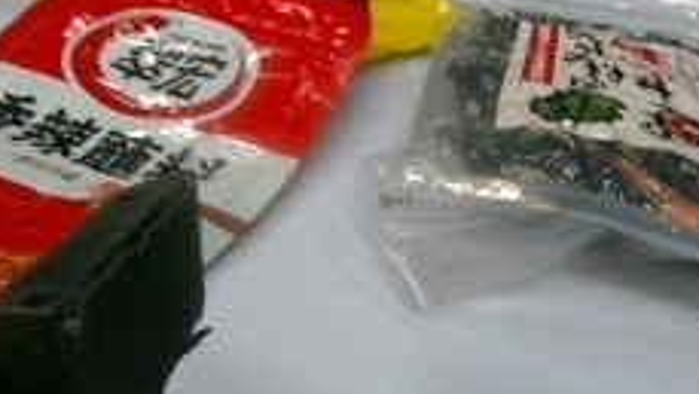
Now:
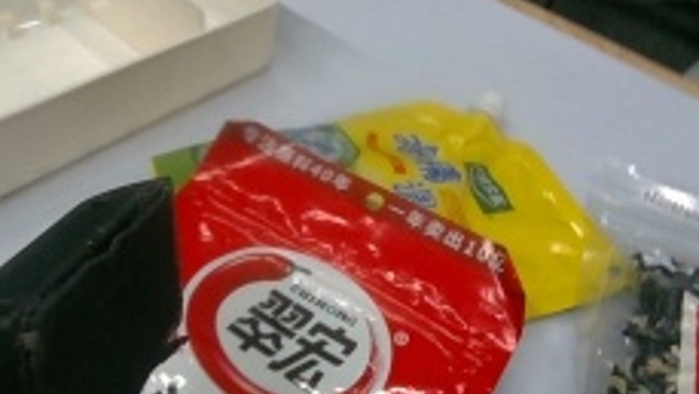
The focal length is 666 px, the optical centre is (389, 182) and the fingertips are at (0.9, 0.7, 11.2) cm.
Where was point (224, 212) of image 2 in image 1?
out of view
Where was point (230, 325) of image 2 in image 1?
[112, 63]
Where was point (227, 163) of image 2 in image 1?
out of view
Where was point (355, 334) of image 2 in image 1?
[226, 56]
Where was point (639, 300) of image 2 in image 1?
[484, 29]
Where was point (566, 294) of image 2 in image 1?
[421, 40]
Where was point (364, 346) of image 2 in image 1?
[235, 63]
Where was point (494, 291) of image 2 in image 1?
[347, 10]
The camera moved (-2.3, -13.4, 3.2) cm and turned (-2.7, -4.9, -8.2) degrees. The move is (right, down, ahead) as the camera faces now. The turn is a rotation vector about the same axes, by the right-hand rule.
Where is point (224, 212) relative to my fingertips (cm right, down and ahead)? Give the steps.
In image 1: out of view, so can't triangulate
Depth ~ 28.0 cm
Right of the camera = (x - centre x) * depth / focal length = (224 - 389) * 28.0 / 666 = -6.9 cm
Down from the camera = (y - centre y) * depth / focal length = (212 - 182) * 28.0 / 666 = 1.3 cm
From the fingertips = (right, down, depth) - fingertips = (-6.9, 1.3, 28.0) - (0.9, 0.7, 11.2) = (-7.8, 0.6, 16.8) cm
Between the fingers? no
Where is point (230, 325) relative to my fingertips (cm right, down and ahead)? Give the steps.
In image 1: (112, 63)
Lens distortion: small
Corrected for the turn = (112, 63) rotated by (2.7, 4.9, 8.2) degrees = (195, 1)
Shift in y = 1 - 325 = -324 px
Pixels from centre = 1 - 182 = -181 px
Depth = (focal length * move down - pixels from centre * move ahead) / shift = (666 * (-13.4) - (-181) * 3.2) / (-324) = (-8924.4 - (-579.2)) / (-324) = -8345.2 / (-324) = 25.8 cm
Right of the camera = (x - centre x) * depth / focal length = (230 - 389) * 25.8 / 666 = -6.2 cm
Down from the camera = (y - centre y) * depth / focal length = (325 - 182) * 25.8 / 666 = 5.5 cm
From the fingertips = (right, down, depth) - fingertips = (-6.2, 5.5, 25.8) - (0.9, 0.7, 11.2) = (-7.1, 4.8, 14.6) cm
Between the fingers? no
